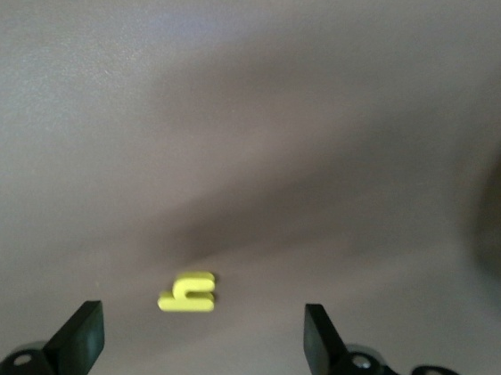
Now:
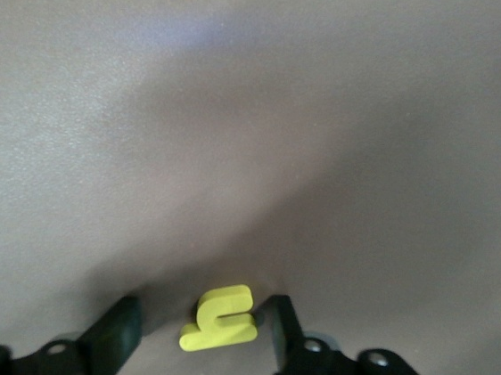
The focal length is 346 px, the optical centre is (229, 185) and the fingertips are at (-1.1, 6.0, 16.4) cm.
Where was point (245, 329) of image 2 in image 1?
[206, 303]
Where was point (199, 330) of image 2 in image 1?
[173, 298]
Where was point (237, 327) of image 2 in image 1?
[200, 301]
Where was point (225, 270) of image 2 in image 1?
[197, 256]
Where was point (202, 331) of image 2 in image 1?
[175, 299]
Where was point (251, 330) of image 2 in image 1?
[210, 304]
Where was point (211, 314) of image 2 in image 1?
[183, 289]
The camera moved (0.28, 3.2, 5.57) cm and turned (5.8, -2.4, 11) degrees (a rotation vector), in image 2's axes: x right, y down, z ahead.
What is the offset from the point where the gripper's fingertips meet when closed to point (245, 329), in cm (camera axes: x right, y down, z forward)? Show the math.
In image 1: (206, 303)
Lens distortion: small, but the parallax is too slight for a reliable depth
Depth ≈ 14.6 cm
Right of the camera = (x - centre x) * depth / focal length = (245 - 229) * 14.6 / 346 = 0.7 cm
Down from the camera = (y - centre y) * depth / focal length = (329 - 185) * 14.6 / 346 = 6.1 cm
Offset = (right, down, depth) - fingertips = (0.7, 6.1, 14.6) - (-1.1, 6.0, 16.4) = (1.8, 0.1, -1.8) cm
Between the fingers? yes
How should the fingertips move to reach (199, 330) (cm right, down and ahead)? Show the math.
In image 1: (173, 298)
Lens distortion: small
With the camera's turn undone = (173, 298) rotated by (-5.8, 2.4, -11) degrees = (213, 345)
Shift in y = 345 - 330 = 15 px
Pixels from centre = 345 - 185 = 160 px
Depth = (focal length * move down - pixels from centre * move ahead) / shift = (346 * 3.2 - 160 * 5.57) / 15 = (1107.2 - 891.2) / 15 = 216 / 15 = 14.4 cm
Right of the camera = (x - centre x) * depth / focal length = (199 - 229) * 14.4 / 346 = -1.2 cm
Down from the camera = (y - centre y) * depth / focal length = (330 - 185) * 14.4 / 346 = 6.0 cm
Offset = (right, down, depth) - fingertips = (-1.2, 6.0, 14.4) - (-1.1, 6.0, 16.4) = (-0.1, 0.0, -2.0) cm
Between the fingers? yes
